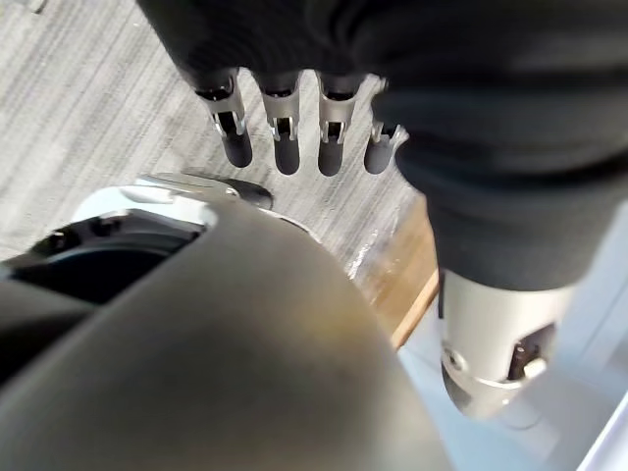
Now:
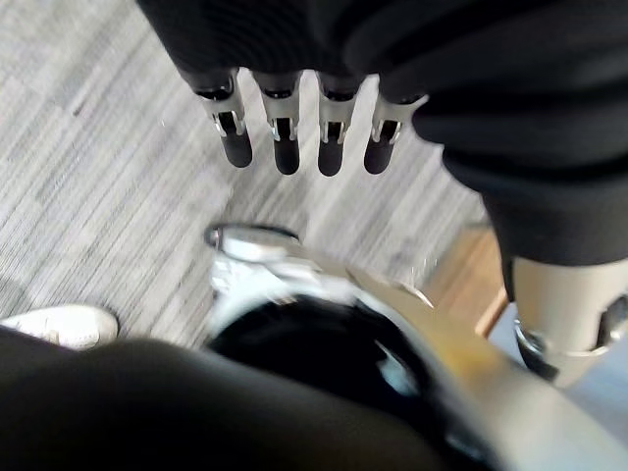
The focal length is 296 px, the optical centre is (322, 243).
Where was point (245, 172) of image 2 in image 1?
hidden
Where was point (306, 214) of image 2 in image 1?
hidden
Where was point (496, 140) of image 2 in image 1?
on the gripper
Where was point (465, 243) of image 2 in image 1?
hidden
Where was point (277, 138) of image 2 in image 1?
on the gripper
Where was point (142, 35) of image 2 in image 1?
out of view
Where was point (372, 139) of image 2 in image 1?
on the gripper
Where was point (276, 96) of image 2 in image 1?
on the gripper
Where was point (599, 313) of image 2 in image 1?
on the gripper
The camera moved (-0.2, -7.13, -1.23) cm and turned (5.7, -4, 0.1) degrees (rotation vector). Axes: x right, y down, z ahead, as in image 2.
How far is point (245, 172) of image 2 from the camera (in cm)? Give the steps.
In image 1: hidden, so can't triangulate
Depth by eye ≈ 55.9 cm
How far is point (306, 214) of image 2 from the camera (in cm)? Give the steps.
In image 1: hidden, so can't triangulate
Depth by eye ≈ 58.3 cm
